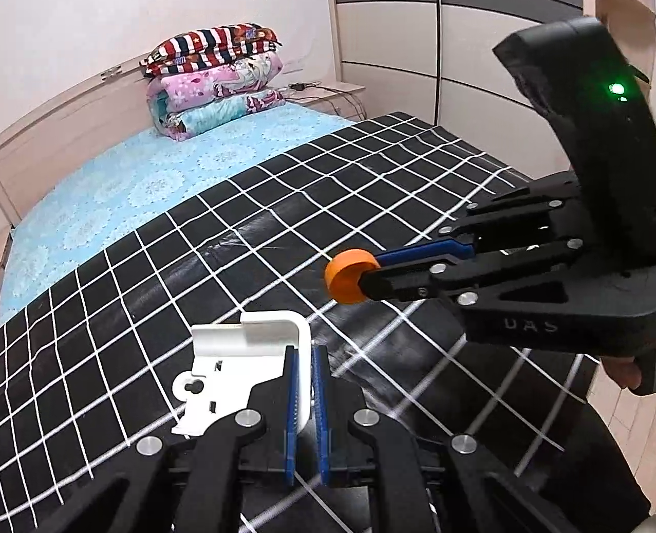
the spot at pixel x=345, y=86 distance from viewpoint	1927 mm
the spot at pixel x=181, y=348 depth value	240 mm
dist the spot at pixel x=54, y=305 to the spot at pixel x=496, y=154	1984 mm
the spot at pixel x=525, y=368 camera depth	215 mm
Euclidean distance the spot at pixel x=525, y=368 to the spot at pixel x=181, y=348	291 mm
